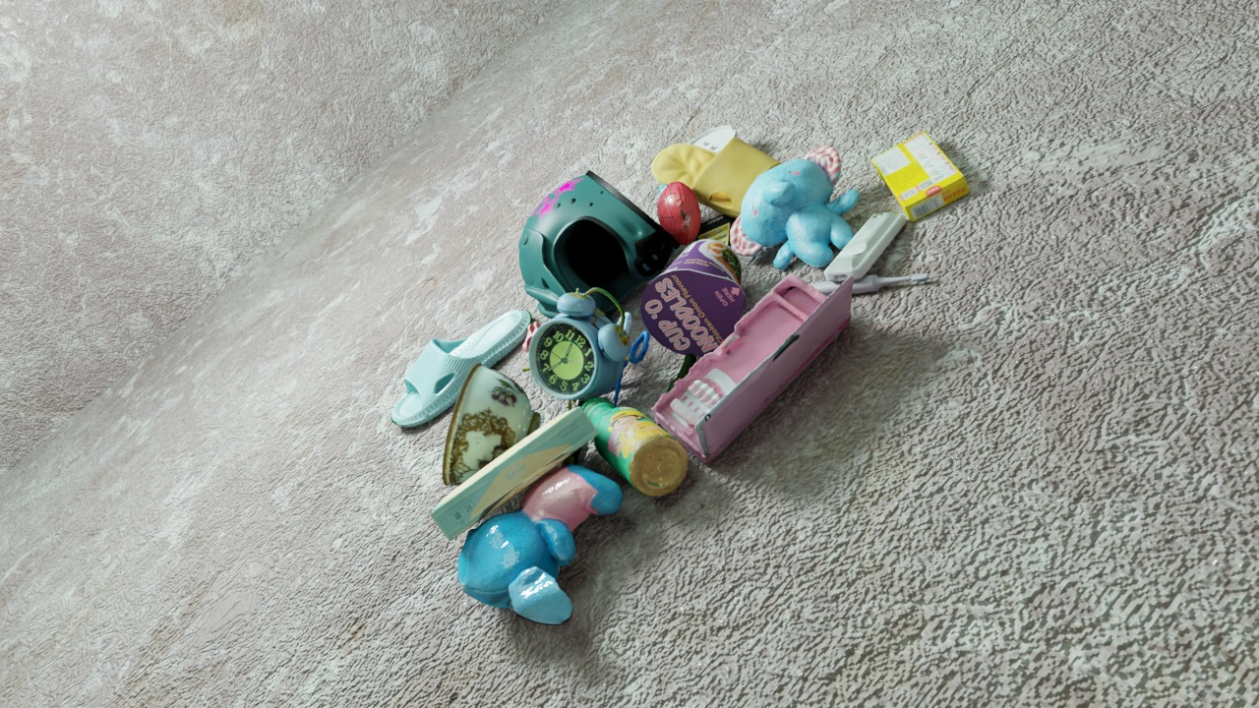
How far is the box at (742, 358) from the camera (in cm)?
95.6
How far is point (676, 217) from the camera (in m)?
1.30
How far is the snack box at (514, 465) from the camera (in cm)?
101.0
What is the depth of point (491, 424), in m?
1.09
